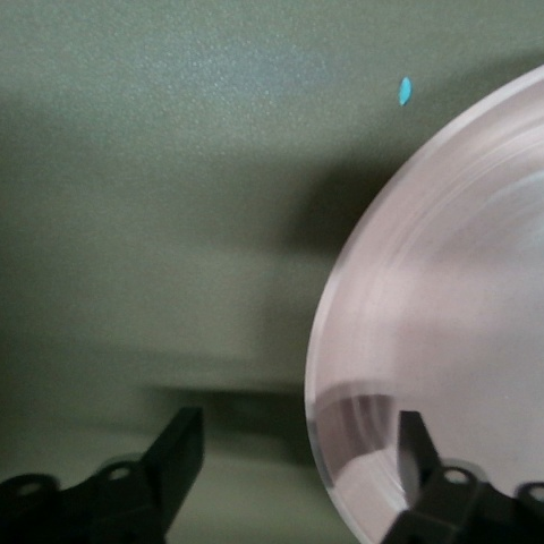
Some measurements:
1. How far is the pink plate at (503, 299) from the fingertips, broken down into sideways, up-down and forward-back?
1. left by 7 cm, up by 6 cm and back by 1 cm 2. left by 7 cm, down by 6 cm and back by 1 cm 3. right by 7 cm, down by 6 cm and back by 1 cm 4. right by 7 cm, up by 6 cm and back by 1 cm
4.
